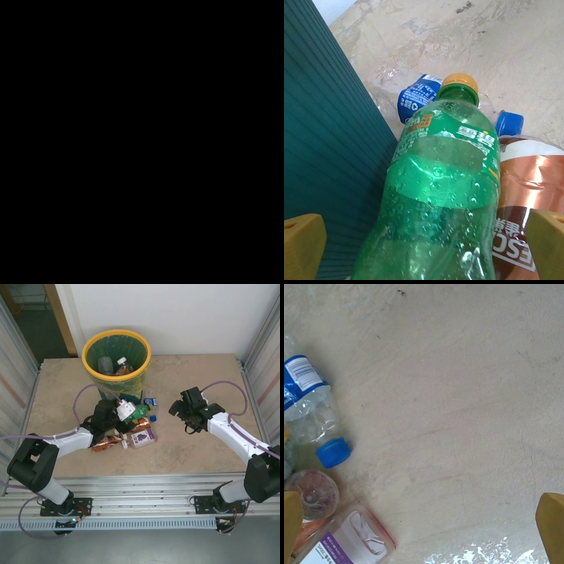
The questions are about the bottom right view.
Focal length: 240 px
With 3.5 centimeters more along my pointing direction, would I still be short of the purple-labelled bottle at pixel (347,543)? Return a boolean. True
so is the purple-labelled bottle at pixel (347,543) left of the tool tip or what
Return a boolean. True
